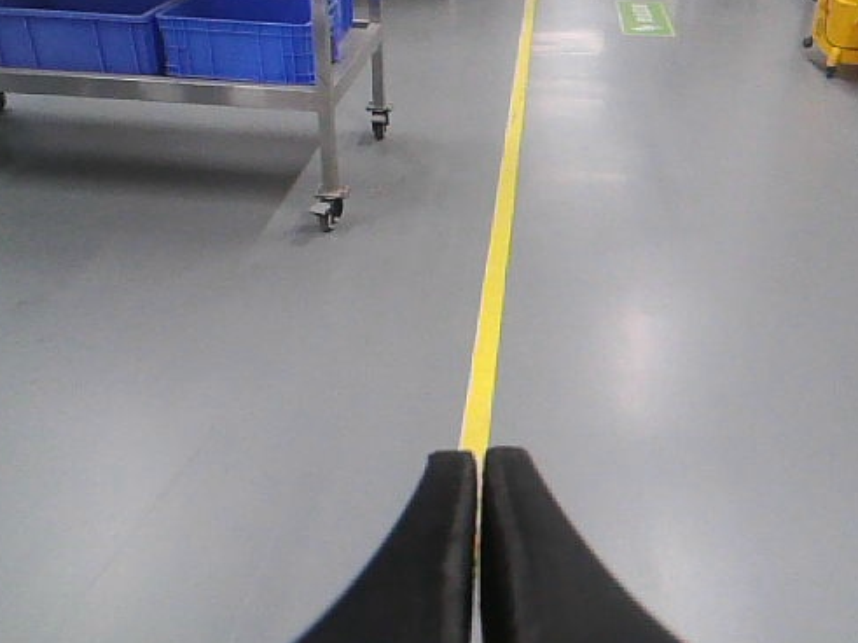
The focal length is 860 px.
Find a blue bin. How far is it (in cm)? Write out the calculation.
Location: (219, 35)
Endpoints: (164, 32), (312, 40)
Size in pixels = sqrt((312 - 164)^2 + (40 - 32)^2) = 148 px
Physical size: about 39.0 cm
Depth = focal length * physical size / size in pixels = 860 * 39.0 / 148 = 226.6 cm
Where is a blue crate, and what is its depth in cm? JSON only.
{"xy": [48, 27], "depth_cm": 224.3}
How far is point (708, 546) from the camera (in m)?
1.450
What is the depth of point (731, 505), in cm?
153.6
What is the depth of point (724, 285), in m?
2.201
